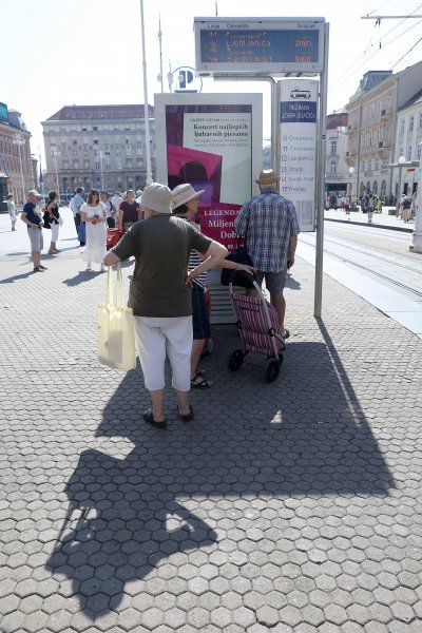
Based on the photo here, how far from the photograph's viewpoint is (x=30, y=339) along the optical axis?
6.62 metres

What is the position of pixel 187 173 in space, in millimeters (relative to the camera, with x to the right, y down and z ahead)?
(-290, -1746, 6402)

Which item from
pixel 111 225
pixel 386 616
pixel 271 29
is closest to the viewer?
pixel 386 616

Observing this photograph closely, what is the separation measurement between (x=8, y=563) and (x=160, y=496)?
90 cm

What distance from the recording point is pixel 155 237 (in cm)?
357

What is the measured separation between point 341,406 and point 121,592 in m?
2.54

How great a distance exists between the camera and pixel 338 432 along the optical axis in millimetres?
3934

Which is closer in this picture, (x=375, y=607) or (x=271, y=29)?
(x=375, y=607)

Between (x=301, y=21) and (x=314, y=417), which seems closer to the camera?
(x=314, y=417)

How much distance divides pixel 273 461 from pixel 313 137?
5371 mm

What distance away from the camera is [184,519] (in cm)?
290

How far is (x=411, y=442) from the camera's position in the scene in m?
3.76

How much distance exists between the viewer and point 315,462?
11.5 feet

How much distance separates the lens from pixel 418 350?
19.2 ft

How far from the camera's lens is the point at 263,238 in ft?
18.1

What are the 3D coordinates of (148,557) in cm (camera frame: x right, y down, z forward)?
(-31, 120, 261)

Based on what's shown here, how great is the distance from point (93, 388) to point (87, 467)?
1487 millimetres

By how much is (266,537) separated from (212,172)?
4.74 metres

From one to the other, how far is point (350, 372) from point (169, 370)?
181cm

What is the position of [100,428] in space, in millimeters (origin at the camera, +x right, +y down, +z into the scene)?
(-850, 867, 4043)

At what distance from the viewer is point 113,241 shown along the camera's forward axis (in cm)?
1116

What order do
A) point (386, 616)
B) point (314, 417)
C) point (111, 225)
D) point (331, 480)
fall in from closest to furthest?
point (386, 616) → point (331, 480) → point (314, 417) → point (111, 225)
